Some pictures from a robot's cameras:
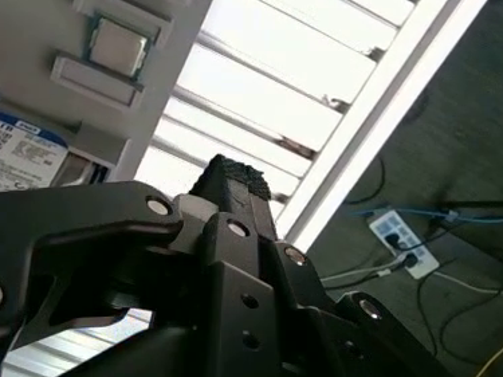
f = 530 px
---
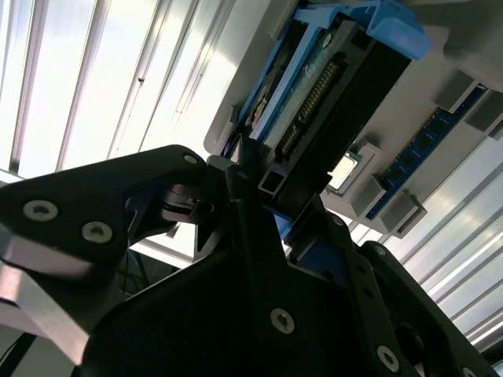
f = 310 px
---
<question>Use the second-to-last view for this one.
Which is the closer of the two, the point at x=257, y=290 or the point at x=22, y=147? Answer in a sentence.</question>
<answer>Of the point at x=257, y=290 and the point at x=22, y=147, the shallower in depth is the point at x=257, y=290.</answer>
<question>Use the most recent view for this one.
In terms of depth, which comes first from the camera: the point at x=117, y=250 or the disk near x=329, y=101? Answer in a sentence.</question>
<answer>The point at x=117, y=250 and the disk near x=329, y=101 differ in depth, and the closer of them is the point at x=117, y=250.</answer>
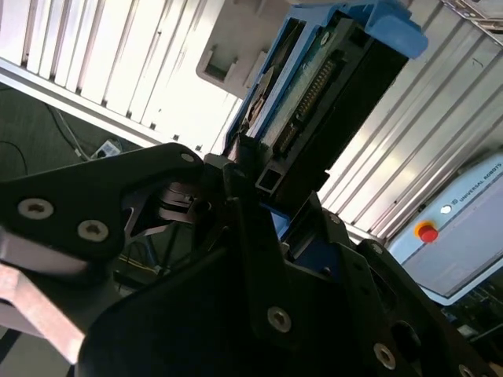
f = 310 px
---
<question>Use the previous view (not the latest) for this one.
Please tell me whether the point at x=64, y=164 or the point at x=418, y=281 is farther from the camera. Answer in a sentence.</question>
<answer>Comparing how far the point at x=64, y=164 and the point at x=418, y=281 are from the camera, the farther is the point at x=418, y=281.</answer>
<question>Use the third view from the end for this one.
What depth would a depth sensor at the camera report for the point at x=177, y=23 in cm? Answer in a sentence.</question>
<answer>The image puts the point at x=177, y=23 at a depth of 33 cm.</answer>
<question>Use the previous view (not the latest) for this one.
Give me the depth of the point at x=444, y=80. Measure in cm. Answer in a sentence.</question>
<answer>The camera is separated from the point at x=444, y=80 by 24 cm.</answer>
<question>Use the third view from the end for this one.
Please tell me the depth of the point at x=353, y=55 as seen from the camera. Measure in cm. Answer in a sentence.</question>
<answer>The camera sees the point at x=353, y=55 at a depth of 36 cm.</answer>
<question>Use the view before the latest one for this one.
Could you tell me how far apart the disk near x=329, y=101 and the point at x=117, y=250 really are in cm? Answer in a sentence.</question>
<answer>The distance from the disk near x=329, y=101 to the point at x=117, y=250 is 7 cm.</answer>
